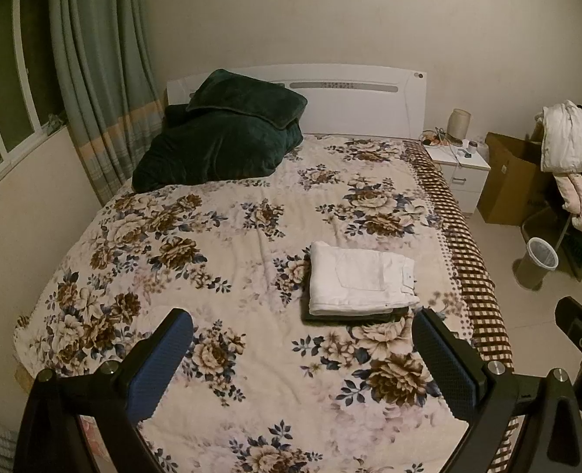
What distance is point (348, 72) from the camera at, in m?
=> 1.397 m
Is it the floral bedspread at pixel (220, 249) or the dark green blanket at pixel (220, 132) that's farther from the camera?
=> the dark green blanket
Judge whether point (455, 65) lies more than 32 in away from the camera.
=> yes
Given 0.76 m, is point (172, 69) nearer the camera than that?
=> no
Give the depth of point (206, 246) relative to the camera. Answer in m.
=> 0.924 m
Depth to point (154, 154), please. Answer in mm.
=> 1268 mm
